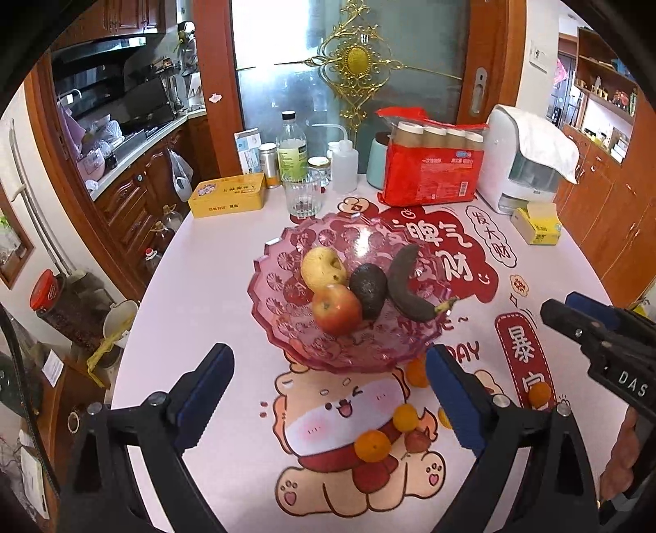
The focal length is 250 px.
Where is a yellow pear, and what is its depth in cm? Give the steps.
Pixel: (322, 269)
Endpoints: (303, 279), (341, 260)
Size in pixels = √((341 − 303)² + (279 − 260)²) = 42 px
Real size ≈ 6.4 cm
Distance from the camera = focal length × real size / size in pixels = 250 × 6.4 / 42 = 38.1 cm
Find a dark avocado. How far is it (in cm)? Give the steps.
Pixel: (369, 289)
Endpoints: (360, 265), (380, 311)
Size in pixels = √((380 − 360)² + (311 − 265)²) = 50 px
Real size ≈ 7.2 cm
Distance from the camera = focal length × real size / size in pixels = 250 × 7.2 / 50 = 36.0 cm
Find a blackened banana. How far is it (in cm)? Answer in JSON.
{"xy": [405, 287], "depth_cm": 33.3}
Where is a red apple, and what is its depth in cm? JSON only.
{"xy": [336, 308], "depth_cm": 31.0}
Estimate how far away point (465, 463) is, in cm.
22.1
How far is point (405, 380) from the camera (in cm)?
30.7
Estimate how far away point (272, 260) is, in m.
0.370
